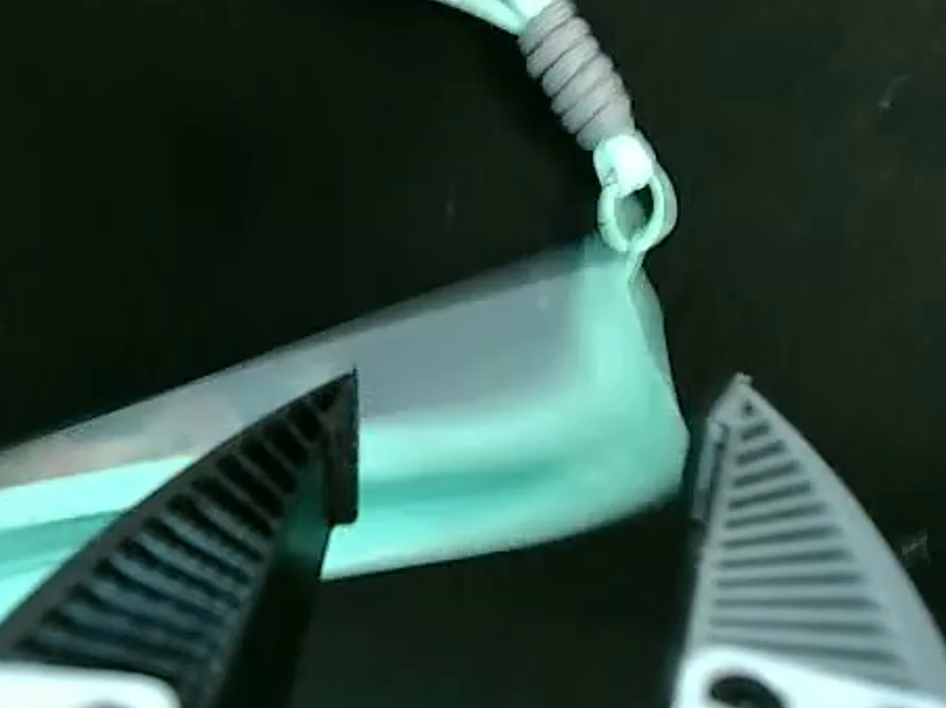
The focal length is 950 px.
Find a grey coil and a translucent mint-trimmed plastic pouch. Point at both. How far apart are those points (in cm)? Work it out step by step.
Grey coil: pixel (583, 88), depth ≈ 21.6 cm
Translucent mint-trimmed plastic pouch: pixel (523, 422), depth ≈ 21.4 cm
Gap in the image plane ≈ 7.7 cm
Depth gap = 21.6 - 21.4 = 0.2 cm
Distance = √(gap in the image plane² + depth gap²) = √(7.7² + 0.2²) = 7.7 cm
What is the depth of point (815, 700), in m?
0.083
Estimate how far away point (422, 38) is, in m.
0.228
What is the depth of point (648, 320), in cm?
22.5
